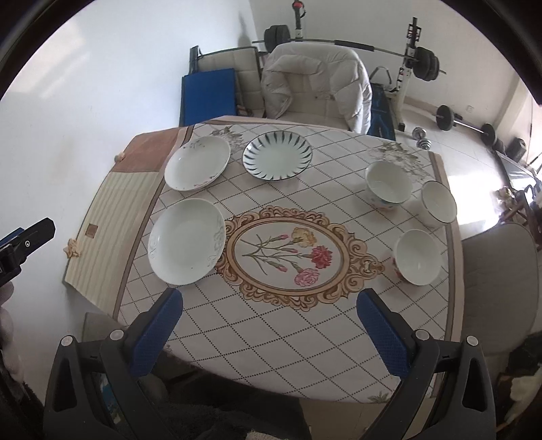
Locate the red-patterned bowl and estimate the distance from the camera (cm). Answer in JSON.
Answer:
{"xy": [419, 256], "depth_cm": 35.7}

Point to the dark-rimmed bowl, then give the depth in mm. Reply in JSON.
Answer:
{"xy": [439, 202], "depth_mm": 393}

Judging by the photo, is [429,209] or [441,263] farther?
[429,209]

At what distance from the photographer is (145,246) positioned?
488mm

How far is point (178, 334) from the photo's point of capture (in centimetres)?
38.4

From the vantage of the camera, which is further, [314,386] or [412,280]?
[412,280]

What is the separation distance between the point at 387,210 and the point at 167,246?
0.535 metres

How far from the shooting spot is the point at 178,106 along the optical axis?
93.3cm

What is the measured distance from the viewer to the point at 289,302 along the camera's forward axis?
38.7cm

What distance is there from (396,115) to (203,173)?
191.9cm

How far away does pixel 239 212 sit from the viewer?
0.486 meters

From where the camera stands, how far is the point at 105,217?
56.2 centimetres

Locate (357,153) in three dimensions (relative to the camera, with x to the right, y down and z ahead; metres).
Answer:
(0.245, -0.211, 0.512)

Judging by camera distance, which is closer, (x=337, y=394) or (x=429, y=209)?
(x=337, y=394)

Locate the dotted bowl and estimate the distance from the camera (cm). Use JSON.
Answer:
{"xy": [388, 184], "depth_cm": 43.2}

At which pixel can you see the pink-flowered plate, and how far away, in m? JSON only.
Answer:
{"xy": [197, 162], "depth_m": 0.575}

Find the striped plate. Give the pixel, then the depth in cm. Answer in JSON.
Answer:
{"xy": [277, 155], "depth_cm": 53.7}

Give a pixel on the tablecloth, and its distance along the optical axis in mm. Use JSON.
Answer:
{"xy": [271, 338], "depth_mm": 362}

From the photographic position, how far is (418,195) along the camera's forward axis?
436 millimetres

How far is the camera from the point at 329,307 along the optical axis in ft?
1.218

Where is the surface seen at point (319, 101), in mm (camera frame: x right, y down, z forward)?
(269, -689, 942)

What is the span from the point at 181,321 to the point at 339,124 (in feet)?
3.624

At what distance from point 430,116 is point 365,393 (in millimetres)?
2536
